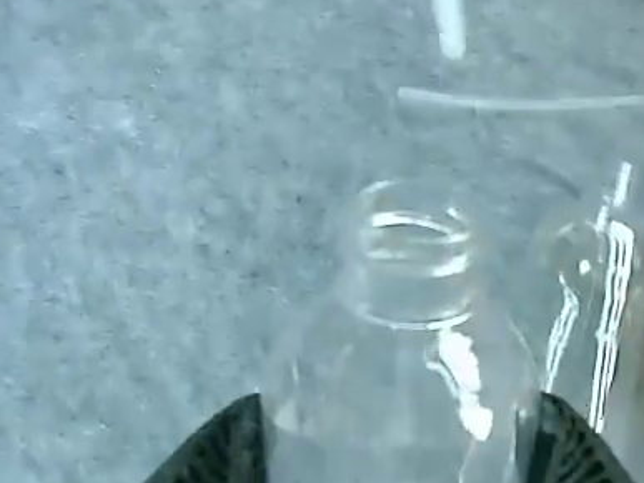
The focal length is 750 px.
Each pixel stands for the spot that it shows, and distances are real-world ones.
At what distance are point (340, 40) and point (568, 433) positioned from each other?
190 mm

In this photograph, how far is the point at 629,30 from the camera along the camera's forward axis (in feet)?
0.89

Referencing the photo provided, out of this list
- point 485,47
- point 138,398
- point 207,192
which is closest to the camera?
point 138,398

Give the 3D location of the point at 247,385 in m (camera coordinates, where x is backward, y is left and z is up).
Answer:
(-0.210, 0.021, -0.040)

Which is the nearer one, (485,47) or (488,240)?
(488,240)

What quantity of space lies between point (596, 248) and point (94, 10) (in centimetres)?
18.9

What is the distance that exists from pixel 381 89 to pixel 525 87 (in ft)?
0.17

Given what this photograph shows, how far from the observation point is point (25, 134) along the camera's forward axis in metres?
0.25

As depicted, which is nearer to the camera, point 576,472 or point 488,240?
point 576,472

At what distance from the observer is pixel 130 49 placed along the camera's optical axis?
0.27 m

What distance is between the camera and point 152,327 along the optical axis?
219 mm

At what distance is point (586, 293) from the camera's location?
221 millimetres

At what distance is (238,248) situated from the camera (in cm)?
23.1

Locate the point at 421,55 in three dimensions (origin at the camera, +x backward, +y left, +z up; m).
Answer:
(-0.266, -0.035, 0.065)

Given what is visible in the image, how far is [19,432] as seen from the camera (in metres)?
0.21

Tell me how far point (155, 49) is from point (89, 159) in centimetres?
4.8

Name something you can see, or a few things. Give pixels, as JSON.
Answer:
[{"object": "open-necked clear bottle", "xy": [408, 307]}]

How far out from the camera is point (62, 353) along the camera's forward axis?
21.6 cm
